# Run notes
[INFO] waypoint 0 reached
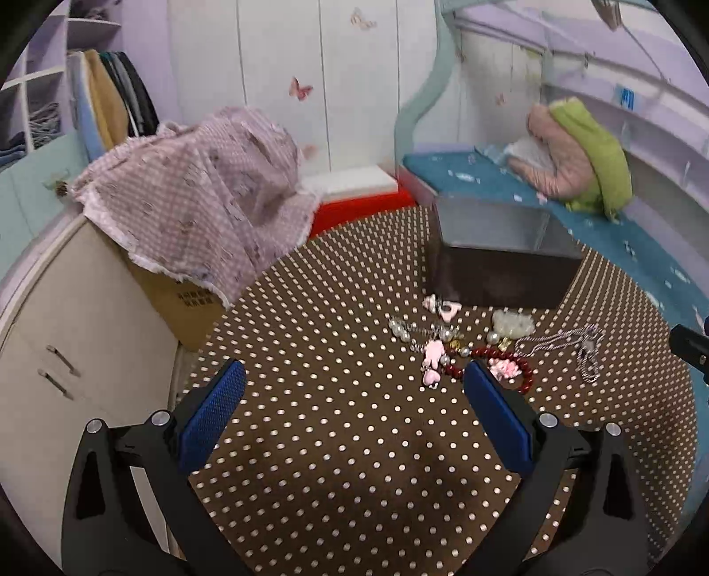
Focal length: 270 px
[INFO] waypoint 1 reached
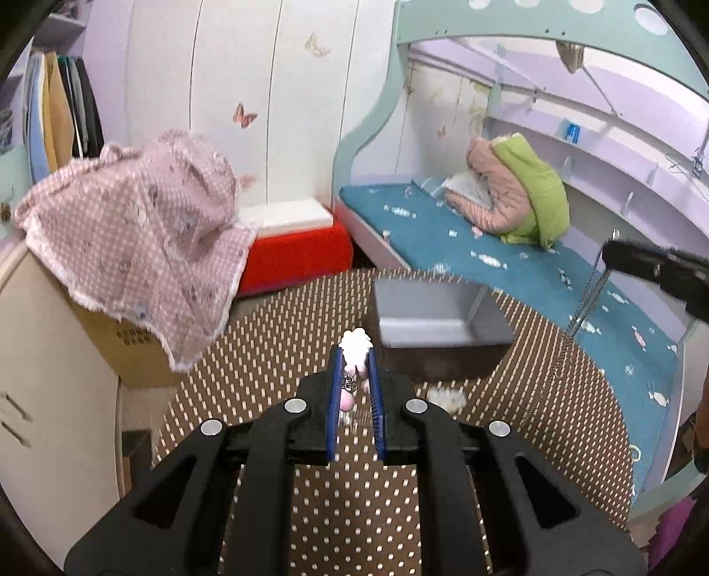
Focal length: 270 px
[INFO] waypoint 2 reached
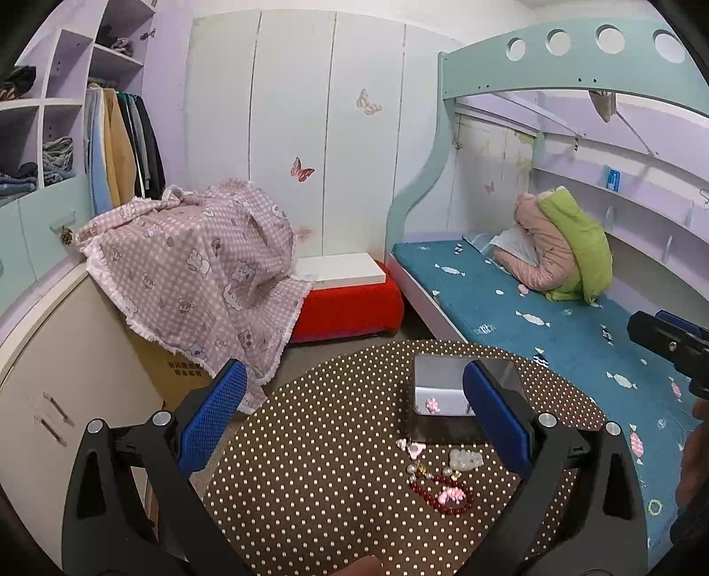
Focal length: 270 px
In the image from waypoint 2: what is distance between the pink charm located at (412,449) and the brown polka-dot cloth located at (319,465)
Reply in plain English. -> 0.108 meters or so.
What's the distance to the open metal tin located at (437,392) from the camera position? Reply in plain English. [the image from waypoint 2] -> Roughly 0.347 meters.
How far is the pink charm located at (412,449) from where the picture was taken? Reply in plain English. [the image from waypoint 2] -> 0.268 meters from the camera.
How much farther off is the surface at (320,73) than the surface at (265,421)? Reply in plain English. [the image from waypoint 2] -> About 0.765 meters further away.
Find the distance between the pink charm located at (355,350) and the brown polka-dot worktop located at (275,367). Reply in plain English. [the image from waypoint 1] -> Around 0.176 meters, point to point.
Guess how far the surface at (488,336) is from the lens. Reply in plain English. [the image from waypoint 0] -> 0.205 meters, roughly.
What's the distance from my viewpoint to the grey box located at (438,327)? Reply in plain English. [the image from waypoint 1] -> Maybe 0.332 meters.
